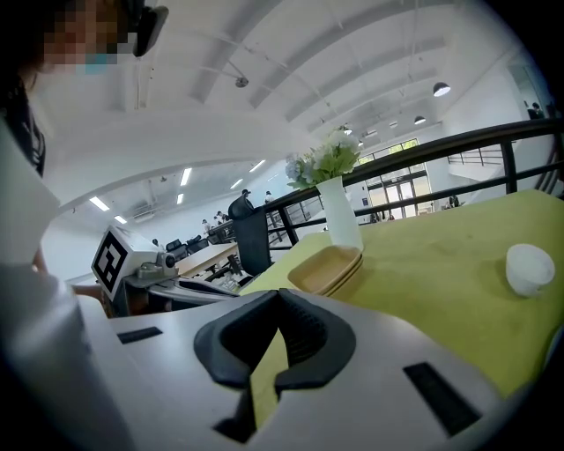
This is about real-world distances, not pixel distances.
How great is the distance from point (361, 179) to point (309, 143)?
532.8cm

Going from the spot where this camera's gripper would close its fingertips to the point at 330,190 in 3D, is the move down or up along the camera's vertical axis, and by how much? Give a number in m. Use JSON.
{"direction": "up", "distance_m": 0.141}

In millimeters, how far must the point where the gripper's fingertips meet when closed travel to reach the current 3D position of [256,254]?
952

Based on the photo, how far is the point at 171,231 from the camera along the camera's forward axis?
420.4 cm

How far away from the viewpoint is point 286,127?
401.4 cm

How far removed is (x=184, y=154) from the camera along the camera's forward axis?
197.4 cm

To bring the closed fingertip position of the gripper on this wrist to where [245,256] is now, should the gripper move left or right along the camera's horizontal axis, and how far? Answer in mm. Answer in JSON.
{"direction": "left", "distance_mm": 297}

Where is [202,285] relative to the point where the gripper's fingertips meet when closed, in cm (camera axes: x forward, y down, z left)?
(4.8, 3.2, 9.7)

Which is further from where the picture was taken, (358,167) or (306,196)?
(306,196)

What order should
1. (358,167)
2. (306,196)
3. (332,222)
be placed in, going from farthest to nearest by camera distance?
(306,196), (358,167), (332,222)

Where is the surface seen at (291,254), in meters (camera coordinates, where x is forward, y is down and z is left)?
(0.573, 0.139, -0.050)

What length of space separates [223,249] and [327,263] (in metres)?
1.321

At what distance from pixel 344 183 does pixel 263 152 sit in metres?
3.239

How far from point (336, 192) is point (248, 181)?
5.735 m

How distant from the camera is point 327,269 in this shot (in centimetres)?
34.3

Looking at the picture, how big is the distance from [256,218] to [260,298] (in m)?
0.889

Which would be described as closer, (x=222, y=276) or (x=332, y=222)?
(x=332, y=222)

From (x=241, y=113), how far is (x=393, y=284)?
13.641 ft

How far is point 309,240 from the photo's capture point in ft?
2.093

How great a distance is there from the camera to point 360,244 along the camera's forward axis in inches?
14.44

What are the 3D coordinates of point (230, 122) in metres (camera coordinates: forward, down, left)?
(2.634, -2.375, 1.173)

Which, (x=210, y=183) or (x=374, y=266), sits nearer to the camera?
(x=374, y=266)

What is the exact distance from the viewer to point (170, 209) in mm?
4212

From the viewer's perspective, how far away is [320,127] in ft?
14.440

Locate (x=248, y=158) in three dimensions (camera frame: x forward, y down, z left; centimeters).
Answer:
(297.1, -154.5, 76.0)

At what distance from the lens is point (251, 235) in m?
1.031

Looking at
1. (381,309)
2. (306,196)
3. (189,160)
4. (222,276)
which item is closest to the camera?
(381,309)
